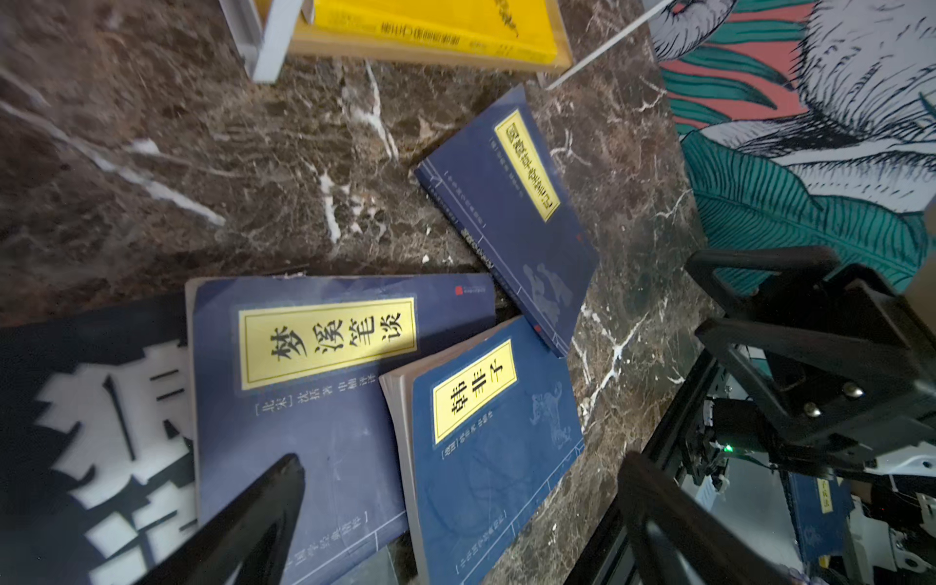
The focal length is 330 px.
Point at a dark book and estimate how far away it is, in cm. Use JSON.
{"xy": [489, 175], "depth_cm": 26.9}
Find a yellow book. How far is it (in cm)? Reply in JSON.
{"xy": [505, 29], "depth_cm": 24.3}
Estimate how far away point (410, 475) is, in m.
0.167
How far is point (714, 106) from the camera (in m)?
0.622
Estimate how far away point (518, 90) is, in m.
0.282
